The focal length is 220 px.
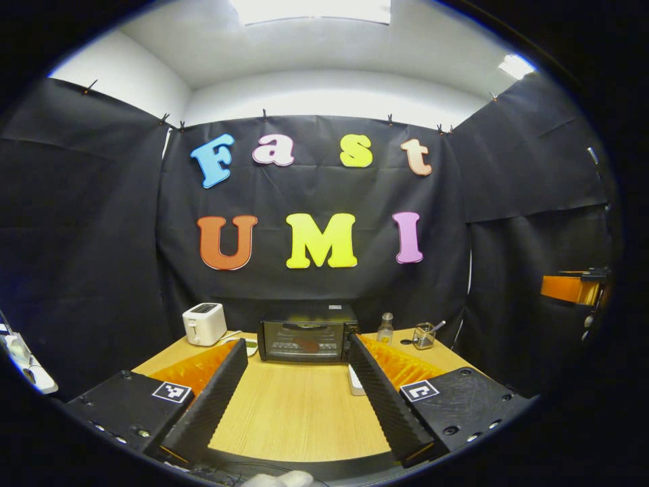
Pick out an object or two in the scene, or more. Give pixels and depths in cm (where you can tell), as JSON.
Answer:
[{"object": "tray", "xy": [354, 381]}, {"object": "wooden table", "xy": [296, 412], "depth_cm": 35.5}, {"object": "white toaster", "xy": [203, 323], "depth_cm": 63.7}, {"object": "glass holder", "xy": [424, 335]}, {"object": "black electric oven", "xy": [306, 340], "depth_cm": 60.5}, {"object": "small dish", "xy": [251, 346], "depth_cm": 68.4}]

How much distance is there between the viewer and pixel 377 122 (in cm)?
108.6

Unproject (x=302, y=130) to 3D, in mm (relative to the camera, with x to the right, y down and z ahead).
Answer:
(-105, -716, 1053)

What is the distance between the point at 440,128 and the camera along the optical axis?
1101mm

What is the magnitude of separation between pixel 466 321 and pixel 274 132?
1593 mm

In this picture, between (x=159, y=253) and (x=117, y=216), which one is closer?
(x=117, y=216)

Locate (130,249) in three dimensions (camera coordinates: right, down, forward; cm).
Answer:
(-84.0, 2.1, 66.1)

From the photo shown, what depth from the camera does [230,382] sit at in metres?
0.090

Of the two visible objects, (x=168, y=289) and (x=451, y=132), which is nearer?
(x=168, y=289)

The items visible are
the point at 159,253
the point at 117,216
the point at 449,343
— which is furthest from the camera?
the point at 449,343

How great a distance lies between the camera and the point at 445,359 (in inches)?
21.85

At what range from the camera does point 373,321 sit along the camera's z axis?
3.151ft

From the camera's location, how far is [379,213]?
103.1 cm

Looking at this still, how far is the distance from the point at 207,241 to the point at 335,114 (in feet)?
3.557

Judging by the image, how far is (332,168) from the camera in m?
1.043

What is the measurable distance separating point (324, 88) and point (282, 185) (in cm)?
89.1

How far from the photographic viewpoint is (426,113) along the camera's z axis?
112.1 centimetres

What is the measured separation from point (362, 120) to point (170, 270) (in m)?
1.418
